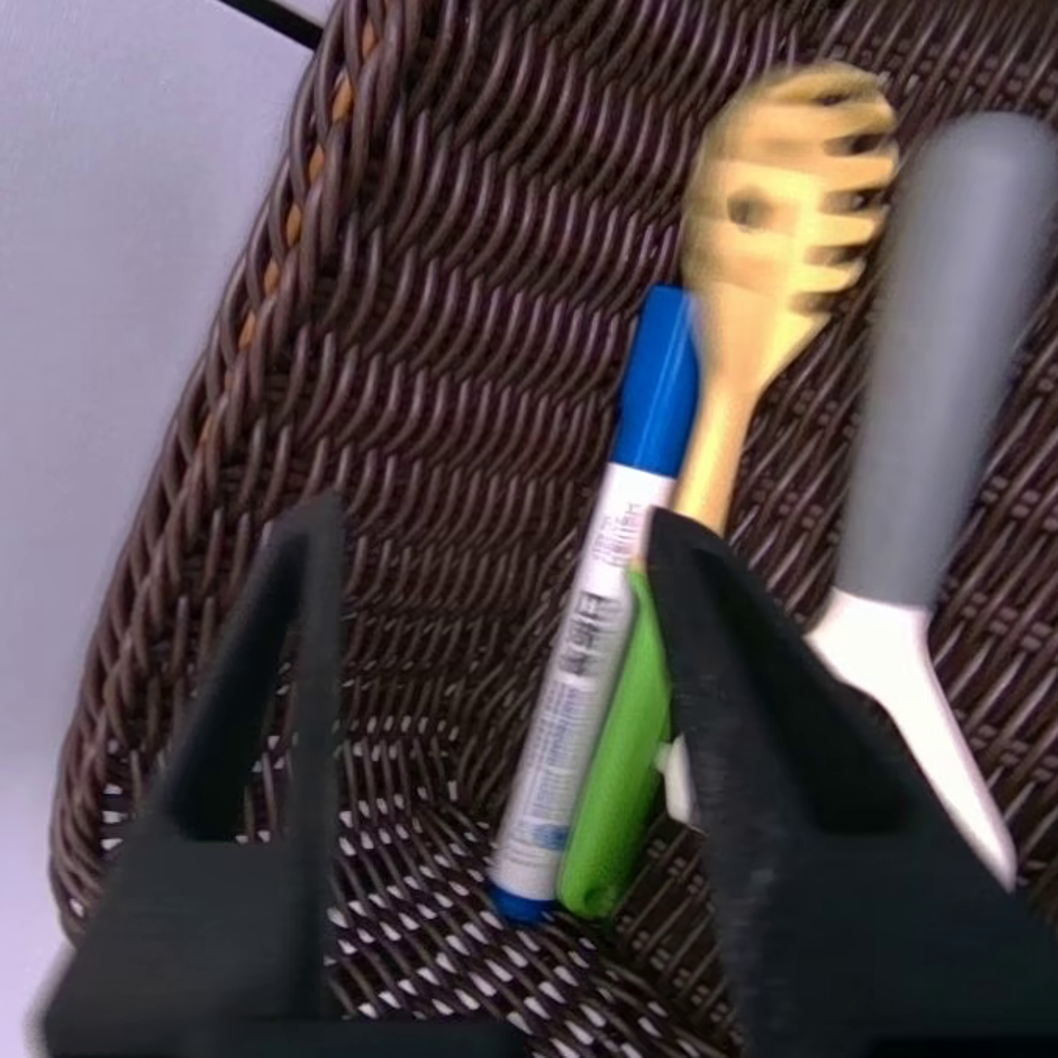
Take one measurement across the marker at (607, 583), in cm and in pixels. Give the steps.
Physical span: about 15.0 cm
Endpoints: (515, 920), (686, 296)
Span in the image = sqrt((686 - 515)^2 + (920 - 296)^2) = 647 px
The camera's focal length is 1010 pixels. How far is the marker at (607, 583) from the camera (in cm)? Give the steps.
Depth = focal length * physical span / span in the image = 1010 * 15.0 / 647 = 23.4 cm
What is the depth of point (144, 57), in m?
0.151
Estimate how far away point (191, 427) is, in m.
0.190
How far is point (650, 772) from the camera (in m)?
0.231
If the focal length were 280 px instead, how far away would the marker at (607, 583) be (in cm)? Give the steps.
Depth = focal length * physical span / span in the image = 280 * 15.0 / 647 = 6.5 cm
